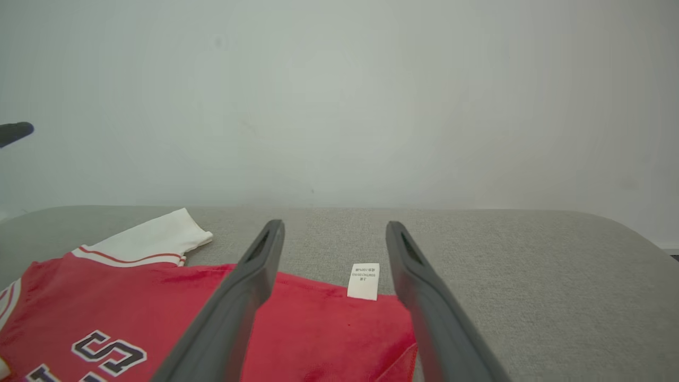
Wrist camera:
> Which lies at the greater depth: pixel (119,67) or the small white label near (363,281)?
pixel (119,67)
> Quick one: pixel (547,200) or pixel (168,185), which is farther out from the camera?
pixel (168,185)
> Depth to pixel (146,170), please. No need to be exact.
698 mm
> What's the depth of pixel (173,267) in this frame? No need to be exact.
272 mm
